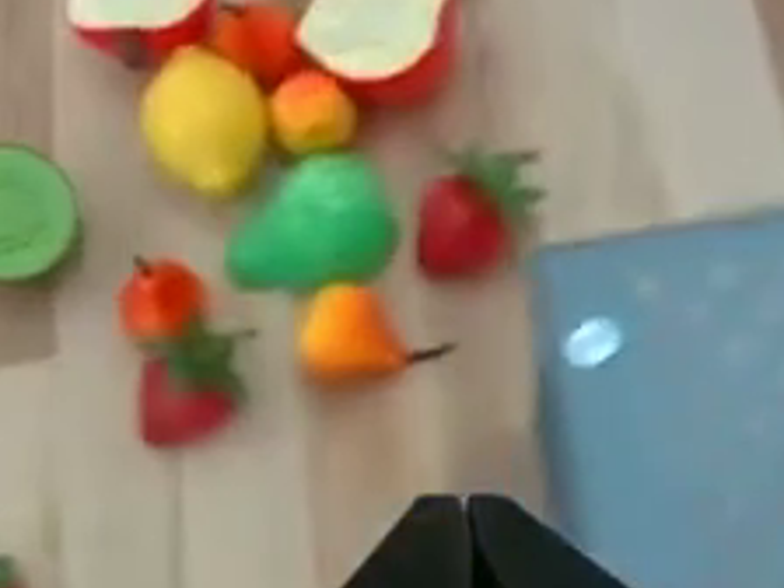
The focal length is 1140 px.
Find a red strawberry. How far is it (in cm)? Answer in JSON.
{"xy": [477, 204], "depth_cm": 37.0}
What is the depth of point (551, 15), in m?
0.416
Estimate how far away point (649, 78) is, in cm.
40.2
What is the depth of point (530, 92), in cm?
40.8
